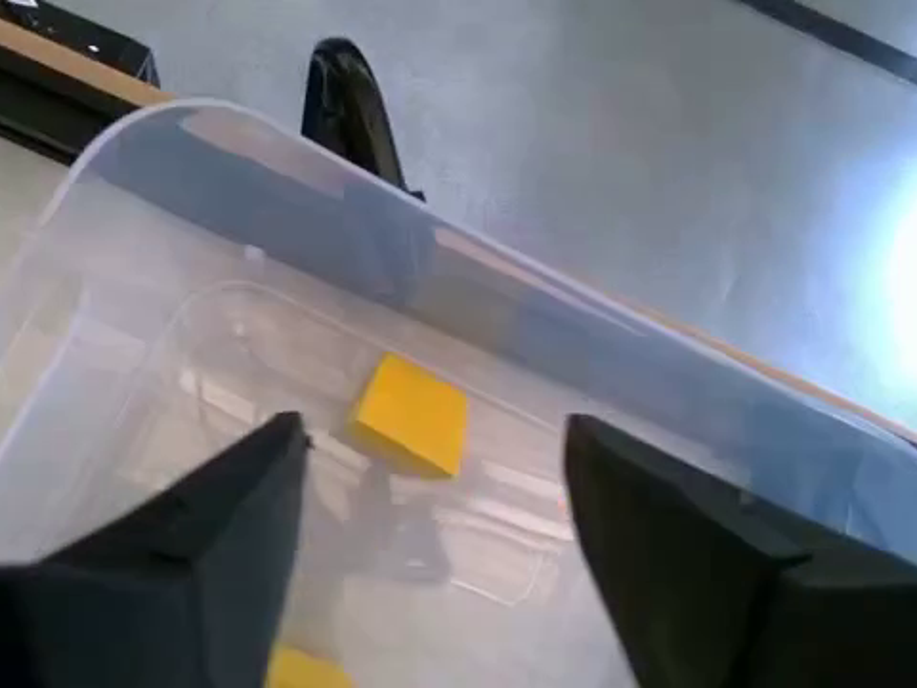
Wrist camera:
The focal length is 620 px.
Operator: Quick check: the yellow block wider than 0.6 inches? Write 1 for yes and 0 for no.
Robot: 1
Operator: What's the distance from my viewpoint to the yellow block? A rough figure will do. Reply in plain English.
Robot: About 8 inches from the camera.
